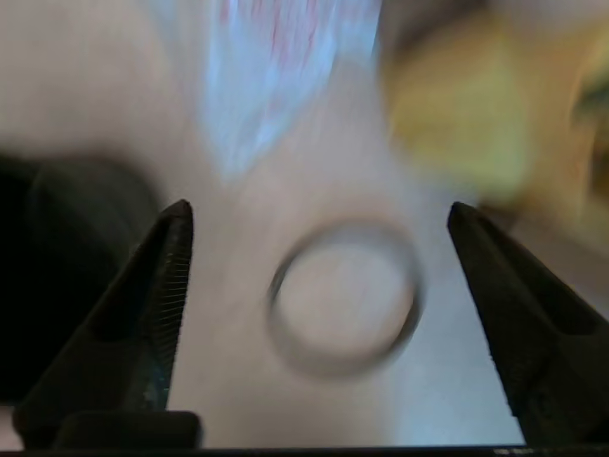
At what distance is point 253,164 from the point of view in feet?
1.95

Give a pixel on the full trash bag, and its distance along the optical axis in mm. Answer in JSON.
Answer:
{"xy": [278, 77], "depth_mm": 570}

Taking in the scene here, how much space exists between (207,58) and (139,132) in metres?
0.14

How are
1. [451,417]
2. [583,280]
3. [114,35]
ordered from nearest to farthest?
[583,280]
[114,35]
[451,417]

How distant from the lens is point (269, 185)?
0.60 meters

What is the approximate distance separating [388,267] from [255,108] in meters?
0.32

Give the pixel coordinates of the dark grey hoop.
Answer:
(344,298)

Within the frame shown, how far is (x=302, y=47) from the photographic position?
56.3cm

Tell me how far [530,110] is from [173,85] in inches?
17.12

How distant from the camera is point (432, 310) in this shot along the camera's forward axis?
2.296 feet

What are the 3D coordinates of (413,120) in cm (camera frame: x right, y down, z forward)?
(12.1, -12.1, 45.7)

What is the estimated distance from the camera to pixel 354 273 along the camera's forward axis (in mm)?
658

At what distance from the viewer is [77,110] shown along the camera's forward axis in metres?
0.54

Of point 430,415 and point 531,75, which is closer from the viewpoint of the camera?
point 531,75

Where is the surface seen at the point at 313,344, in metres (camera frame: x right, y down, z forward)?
(0.012, 0.193, 0.676)

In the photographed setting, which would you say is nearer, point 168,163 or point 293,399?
point 168,163

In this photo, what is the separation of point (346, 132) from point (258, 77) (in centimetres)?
14.8

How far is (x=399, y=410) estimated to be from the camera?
0.73 meters

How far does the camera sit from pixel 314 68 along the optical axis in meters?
0.57
